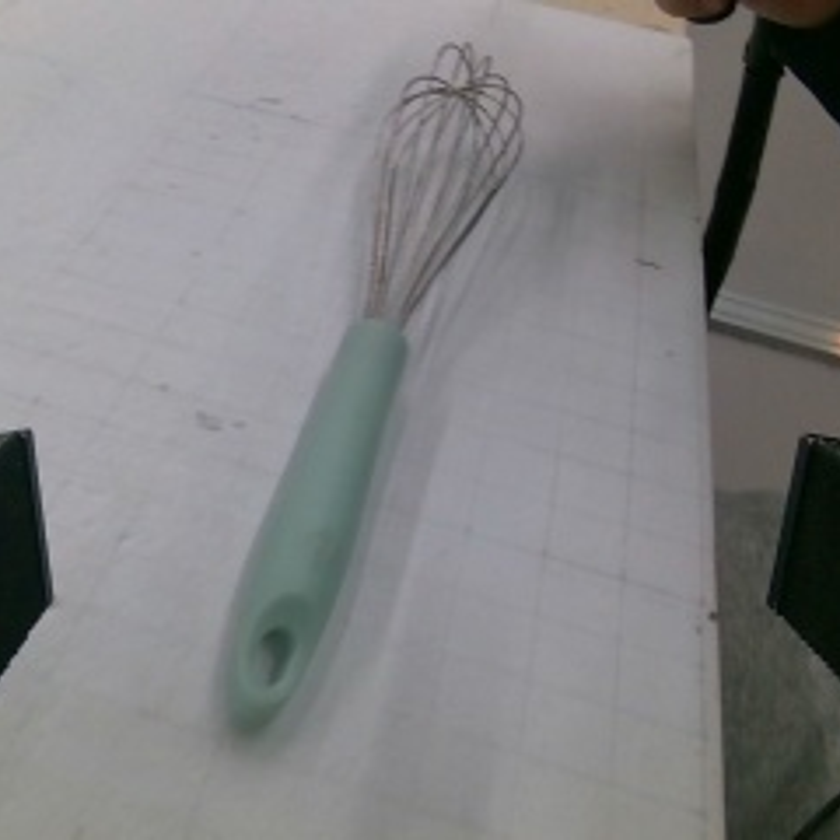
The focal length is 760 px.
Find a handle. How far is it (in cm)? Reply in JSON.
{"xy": [309, 526], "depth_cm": 19.9}
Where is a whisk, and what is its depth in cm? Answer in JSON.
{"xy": [453, 124], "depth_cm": 37.6}
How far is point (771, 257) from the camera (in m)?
1.312
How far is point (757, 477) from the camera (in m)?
1.054
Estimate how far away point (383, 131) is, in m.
0.365
